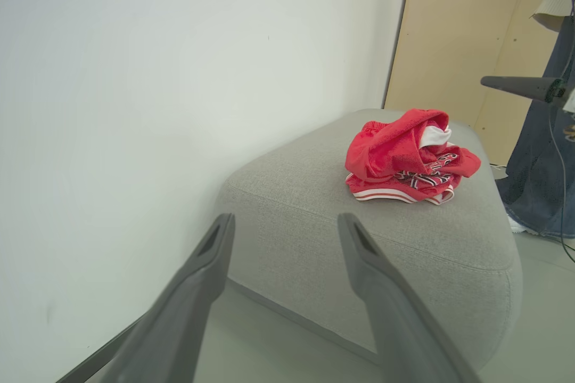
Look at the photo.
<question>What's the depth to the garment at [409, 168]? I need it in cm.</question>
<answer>Roughly 37.5cm from the viewpoint.</answer>
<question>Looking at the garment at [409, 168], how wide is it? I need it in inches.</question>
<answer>It measures about 5.7in.</answer>
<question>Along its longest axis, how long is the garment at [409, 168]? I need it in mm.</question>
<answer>208mm.</answer>
